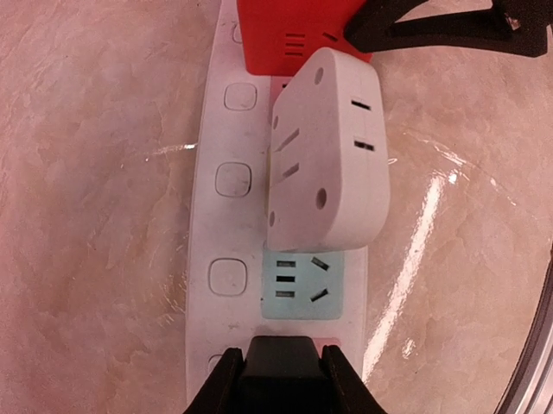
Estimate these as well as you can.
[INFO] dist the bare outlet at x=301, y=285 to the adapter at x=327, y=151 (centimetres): 6.2
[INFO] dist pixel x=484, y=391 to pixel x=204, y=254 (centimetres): 19.1
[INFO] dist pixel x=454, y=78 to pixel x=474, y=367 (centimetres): 19.2
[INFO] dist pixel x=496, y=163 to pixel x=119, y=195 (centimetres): 23.7
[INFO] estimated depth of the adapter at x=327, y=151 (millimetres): 83
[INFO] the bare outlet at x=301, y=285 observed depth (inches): 4.8
